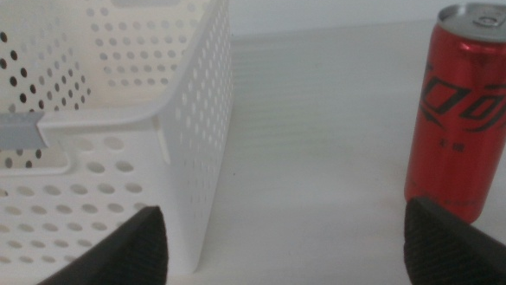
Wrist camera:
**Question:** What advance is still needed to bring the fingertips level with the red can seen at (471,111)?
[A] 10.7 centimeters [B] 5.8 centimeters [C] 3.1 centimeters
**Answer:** A

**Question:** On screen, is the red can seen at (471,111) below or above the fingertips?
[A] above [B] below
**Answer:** A

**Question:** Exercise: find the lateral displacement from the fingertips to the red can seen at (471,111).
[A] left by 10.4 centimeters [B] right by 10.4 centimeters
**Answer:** B

